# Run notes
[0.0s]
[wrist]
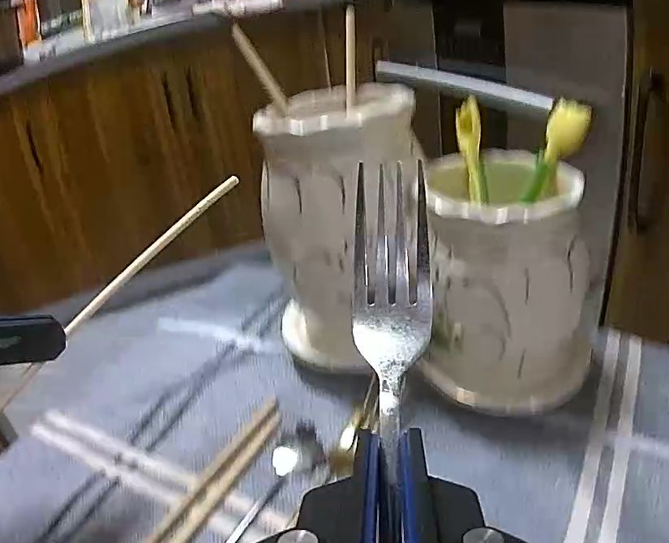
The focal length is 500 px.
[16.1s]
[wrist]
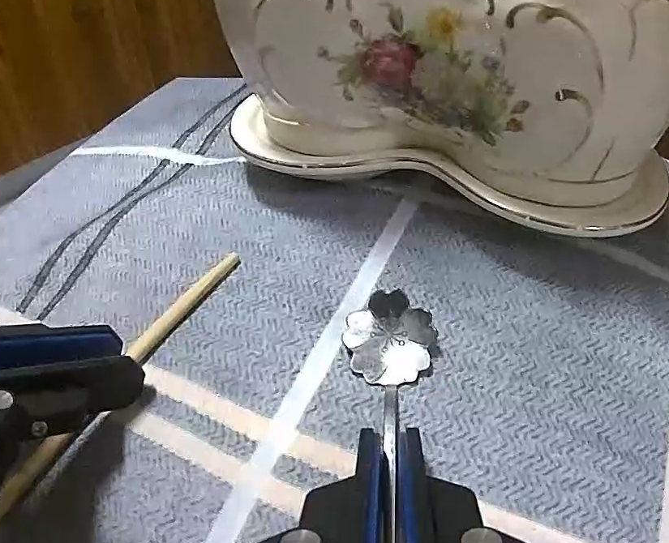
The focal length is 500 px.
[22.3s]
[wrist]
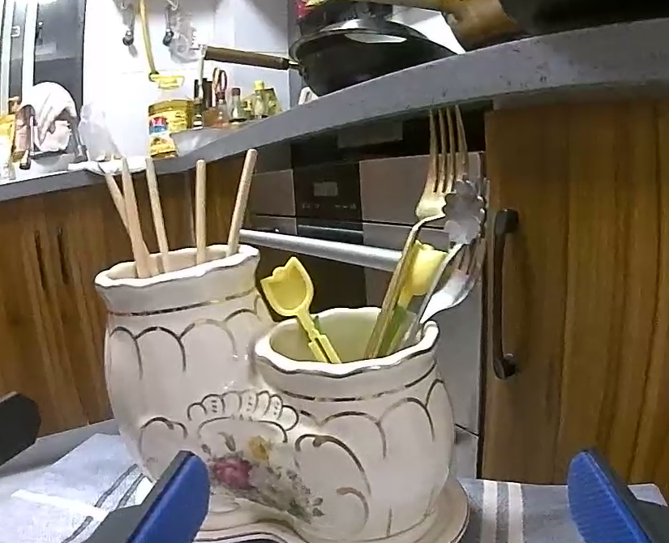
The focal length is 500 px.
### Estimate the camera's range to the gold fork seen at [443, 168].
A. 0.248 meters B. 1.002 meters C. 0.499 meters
A. 0.248 meters

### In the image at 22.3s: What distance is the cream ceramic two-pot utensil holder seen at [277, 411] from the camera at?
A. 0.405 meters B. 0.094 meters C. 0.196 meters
C. 0.196 meters

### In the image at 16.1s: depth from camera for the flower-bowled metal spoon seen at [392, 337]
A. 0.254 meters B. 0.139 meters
B. 0.139 meters

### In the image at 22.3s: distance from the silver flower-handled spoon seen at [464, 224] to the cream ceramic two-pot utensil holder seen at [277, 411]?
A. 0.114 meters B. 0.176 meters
A. 0.114 meters

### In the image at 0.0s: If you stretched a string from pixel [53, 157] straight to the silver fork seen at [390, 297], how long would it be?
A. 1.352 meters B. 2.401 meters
A. 1.352 meters

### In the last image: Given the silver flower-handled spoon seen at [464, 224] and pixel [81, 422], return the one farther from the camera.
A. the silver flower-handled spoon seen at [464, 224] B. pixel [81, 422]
B. pixel [81, 422]

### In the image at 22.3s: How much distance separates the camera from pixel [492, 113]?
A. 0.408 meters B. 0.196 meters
A. 0.408 meters

